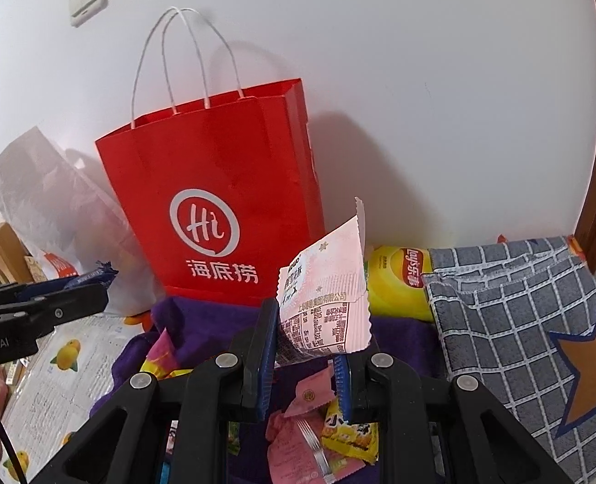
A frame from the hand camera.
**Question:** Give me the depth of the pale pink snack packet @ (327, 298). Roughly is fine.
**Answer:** Approximately 9 cm.

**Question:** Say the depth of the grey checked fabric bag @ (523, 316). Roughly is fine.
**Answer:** Approximately 25 cm.

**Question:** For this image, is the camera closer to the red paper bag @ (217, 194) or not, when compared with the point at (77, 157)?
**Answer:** Yep.

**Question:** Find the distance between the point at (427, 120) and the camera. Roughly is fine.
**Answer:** Roughly 29 cm.

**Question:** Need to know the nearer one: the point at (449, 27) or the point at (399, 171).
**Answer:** The point at (449, 27) sits closer.

